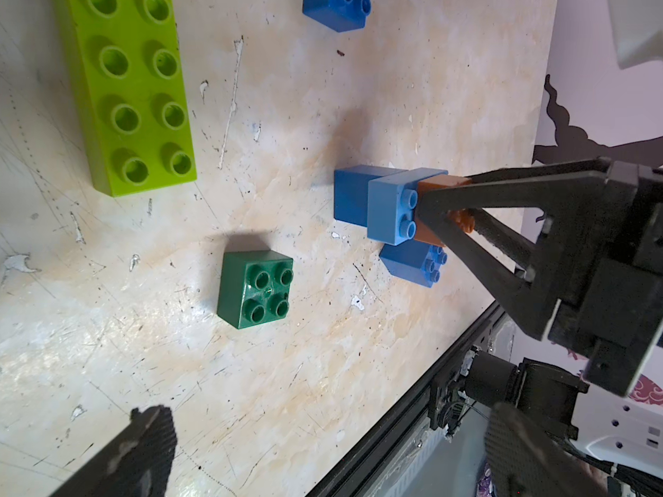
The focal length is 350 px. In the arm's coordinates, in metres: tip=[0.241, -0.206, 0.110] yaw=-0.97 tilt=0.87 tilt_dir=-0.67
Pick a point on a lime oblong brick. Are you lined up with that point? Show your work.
Lime oblong brick: at (124, 81)
Spot straight below the gripper: (160, 310)
Error right in the image ~ -0.012 m
Error up in the image ~ 0.088 m
Image right, in the arm's axes = (cos(yaw), sin(yaw)) = (cos(-0.97), sin(-0.97)) = (0.565, -0.825)
Image up, in the arm's axes = (-sin(yaw), cos(yaw)) = (0.825, 0.565)
Move = error right * image right + error up * image up = -0.012 * (0.565, -0.825) + 0.088 * (0.825, 0.565) = (0.066, 0.060) m
Goal = tip + move = (0.241, -0.206) + (0.066, 0.060) = (0.307, -0.146) m
Length of the move = sqrt(0.066**2 + 0.060**2) = 0.089 m
Lined up (within 0.02 m)? 0.089 >= 0.02, so no
